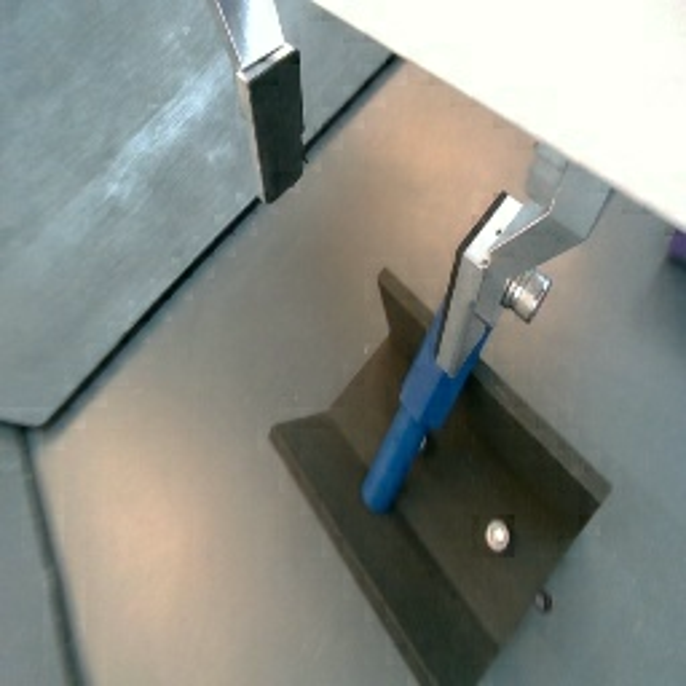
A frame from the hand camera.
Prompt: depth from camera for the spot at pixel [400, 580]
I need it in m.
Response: It's 0.176m away.

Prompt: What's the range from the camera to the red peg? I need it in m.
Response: The camera can't see the red peg from here.

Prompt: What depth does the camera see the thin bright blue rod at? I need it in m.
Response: Somewhere near 0.184m.

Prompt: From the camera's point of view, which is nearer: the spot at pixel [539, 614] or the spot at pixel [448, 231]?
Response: I'd say the spot at pixel [539, 614].

